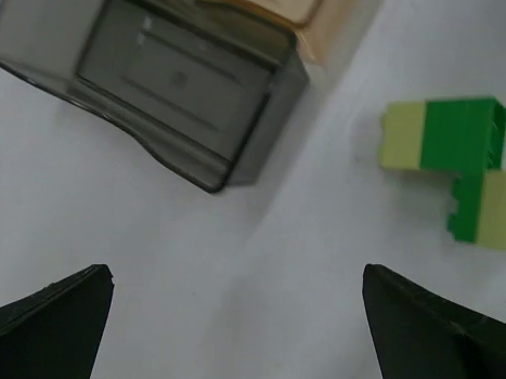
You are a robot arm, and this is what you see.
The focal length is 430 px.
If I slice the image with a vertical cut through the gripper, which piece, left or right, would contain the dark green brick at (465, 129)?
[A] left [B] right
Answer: [B]
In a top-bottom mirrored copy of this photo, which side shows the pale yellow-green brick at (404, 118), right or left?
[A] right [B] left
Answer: [A]
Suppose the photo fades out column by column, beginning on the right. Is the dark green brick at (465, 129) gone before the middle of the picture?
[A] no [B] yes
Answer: [B]
